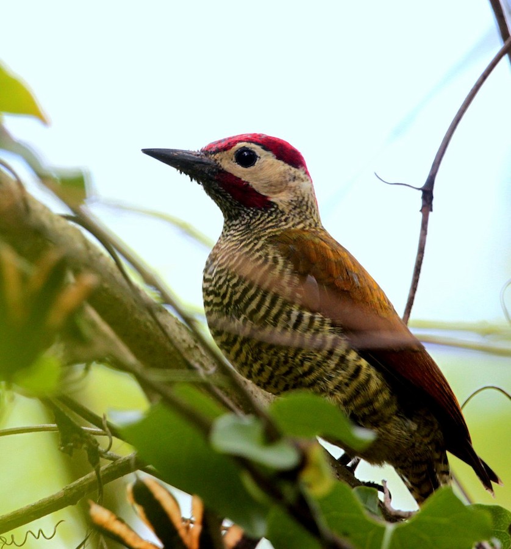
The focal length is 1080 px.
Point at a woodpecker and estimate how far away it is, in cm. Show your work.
Position in the image: (316, 313)
Opposite edges: (194, 152), (490, 490)
Size in pixels = sqrt((490 - 194)**2 + (490 - 152)**2) = 449 px
Physical size ~ 17.2 cm
Distance = focal length * physical size / size in pixels = 1080 * 17.2 / 449 = 41.4 cm
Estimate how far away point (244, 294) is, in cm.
40.5
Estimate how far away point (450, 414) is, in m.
0.406
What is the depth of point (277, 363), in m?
0.398
